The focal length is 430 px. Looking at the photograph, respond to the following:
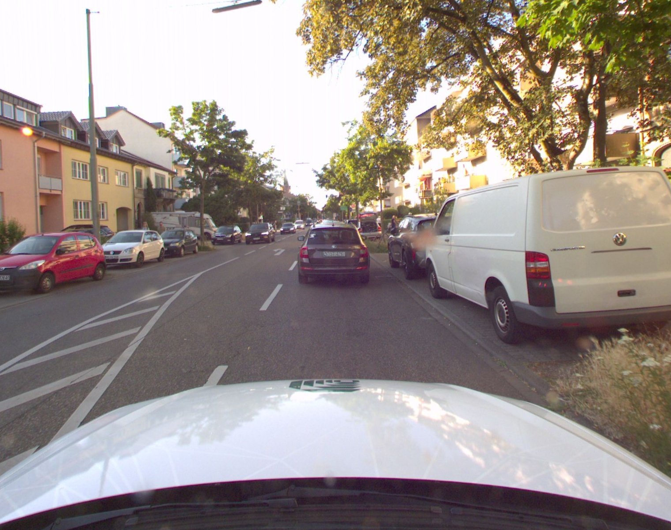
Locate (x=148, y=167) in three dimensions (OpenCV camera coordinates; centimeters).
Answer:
(-1958, -1000, 4309)

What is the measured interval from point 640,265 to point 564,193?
1016 millimetres

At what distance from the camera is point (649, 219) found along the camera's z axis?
459cm

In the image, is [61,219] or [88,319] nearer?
[88,319]

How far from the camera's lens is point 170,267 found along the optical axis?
16821 millimetres

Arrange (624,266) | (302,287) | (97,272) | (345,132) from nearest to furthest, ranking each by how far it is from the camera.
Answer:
(624,266) → (302,287) → (97,272) → (345,132)

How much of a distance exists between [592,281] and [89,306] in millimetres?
8551

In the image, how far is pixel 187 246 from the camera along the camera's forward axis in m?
22.1

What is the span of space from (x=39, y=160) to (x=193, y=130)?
1213 centimetres

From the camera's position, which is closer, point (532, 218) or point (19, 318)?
point (532, 218)

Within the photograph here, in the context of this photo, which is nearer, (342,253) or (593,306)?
(593,306)

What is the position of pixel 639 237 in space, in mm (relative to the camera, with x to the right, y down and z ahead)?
(3114, -298, 4543)

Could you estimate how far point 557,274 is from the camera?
4.57 meters

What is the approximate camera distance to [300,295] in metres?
8.99

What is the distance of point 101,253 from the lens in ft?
43.0

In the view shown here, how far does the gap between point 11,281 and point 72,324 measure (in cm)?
479

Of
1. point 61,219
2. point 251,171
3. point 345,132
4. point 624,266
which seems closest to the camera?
point 624,266

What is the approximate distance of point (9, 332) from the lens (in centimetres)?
673

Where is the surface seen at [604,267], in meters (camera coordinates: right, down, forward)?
(2.72, 0.01, 4.51)

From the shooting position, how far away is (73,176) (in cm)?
3087

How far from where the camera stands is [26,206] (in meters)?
25.6

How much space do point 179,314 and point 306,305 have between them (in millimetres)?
2192

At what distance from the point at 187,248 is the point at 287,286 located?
13.9 m
